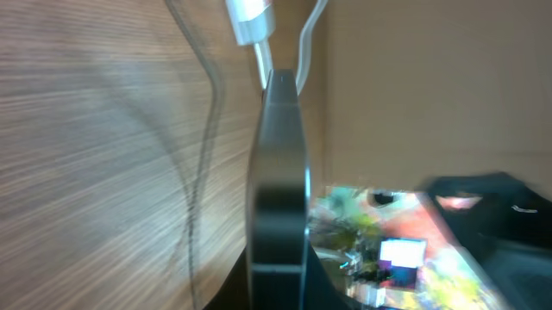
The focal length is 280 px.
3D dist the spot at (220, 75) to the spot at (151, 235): 18.7 centimetres
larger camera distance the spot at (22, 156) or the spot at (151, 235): the spot at (151, 235)
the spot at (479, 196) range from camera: 20.1 centimetres
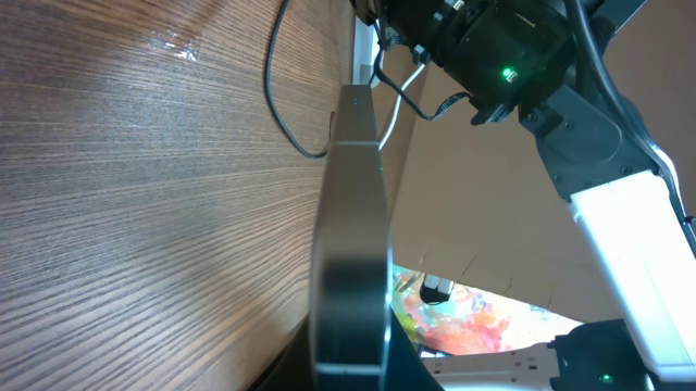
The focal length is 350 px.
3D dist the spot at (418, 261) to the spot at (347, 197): 92.8 centimetres
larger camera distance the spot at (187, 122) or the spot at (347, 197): the spot at (187, 122)
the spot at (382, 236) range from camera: 6.0 centimetres
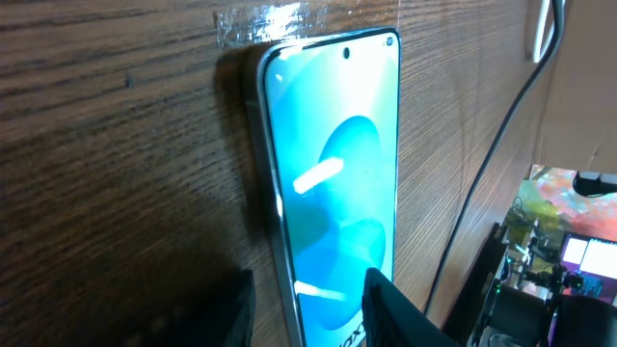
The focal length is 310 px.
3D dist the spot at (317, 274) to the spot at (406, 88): 9.8 centimetres
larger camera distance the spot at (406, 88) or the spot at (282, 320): the spot at (406, 88)
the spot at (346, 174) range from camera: 11.1 centimetres
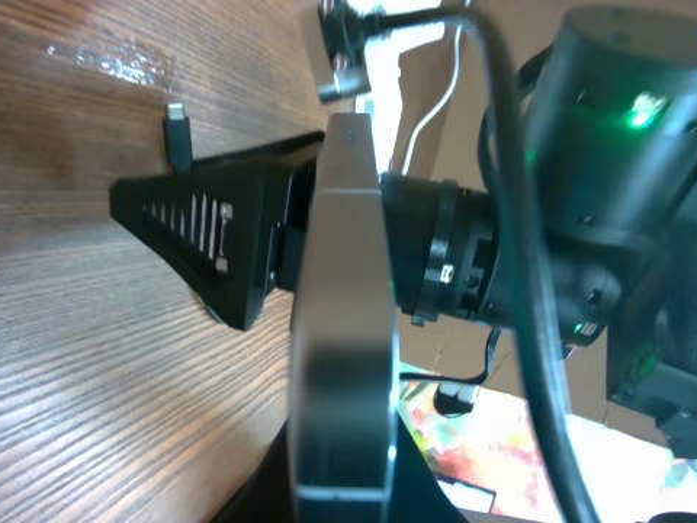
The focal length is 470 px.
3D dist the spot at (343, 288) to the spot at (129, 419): 25.6 centimetres
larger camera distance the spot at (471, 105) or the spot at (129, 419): the spot at (471, 105)
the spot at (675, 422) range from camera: 16.3 centimetres
